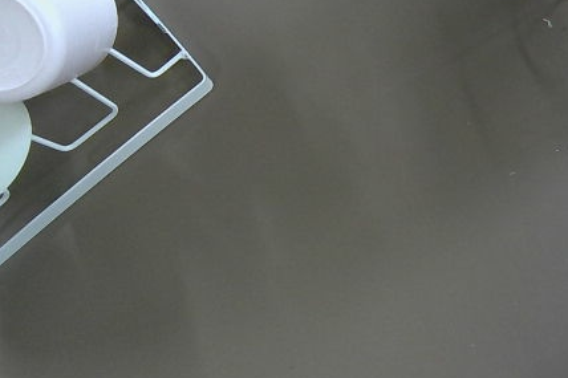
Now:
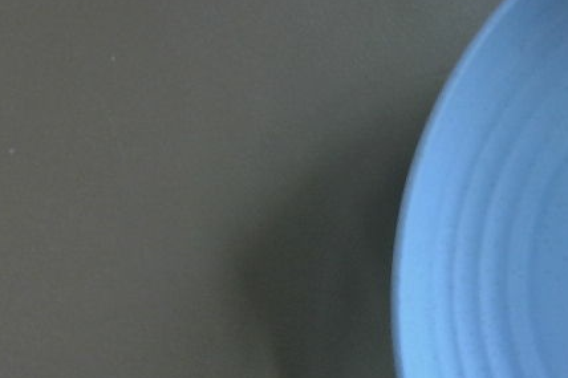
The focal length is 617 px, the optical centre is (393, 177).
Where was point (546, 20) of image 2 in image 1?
out of view
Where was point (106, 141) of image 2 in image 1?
[512, 343]
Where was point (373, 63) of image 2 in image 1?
out of view
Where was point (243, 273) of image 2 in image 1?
out of view
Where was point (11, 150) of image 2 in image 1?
[471, 345]
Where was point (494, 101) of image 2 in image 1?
out of view
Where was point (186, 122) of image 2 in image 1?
[548, 335]
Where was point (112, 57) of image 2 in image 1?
[514, 303]
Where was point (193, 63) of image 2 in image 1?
[551, 306]
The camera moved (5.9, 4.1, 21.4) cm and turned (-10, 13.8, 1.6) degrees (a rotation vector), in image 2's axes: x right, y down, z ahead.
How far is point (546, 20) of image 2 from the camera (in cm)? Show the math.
Match in image 1: out of view, so can't triangulate
Estimated depth ~ 16.7 cm
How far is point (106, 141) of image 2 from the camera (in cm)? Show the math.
Match in image 1: (512, 343)
Lens distortion: small
With the camera's turn undone = (512, 343) rotated by (10, -13.8, -1.6) degrees = (363, 228)
Shift in x = 363 - 106 = 257 px
Pixels from centre = 363 - 393 = -30 px
Depth = (focal length * move right - pixels from centre * move ahead) / shift = (617 * 5.9 - (-30) * 21.4) / 257 = (3640.3 - (-642)) / 257 = 4282.3 / 257 = 16.7 cm
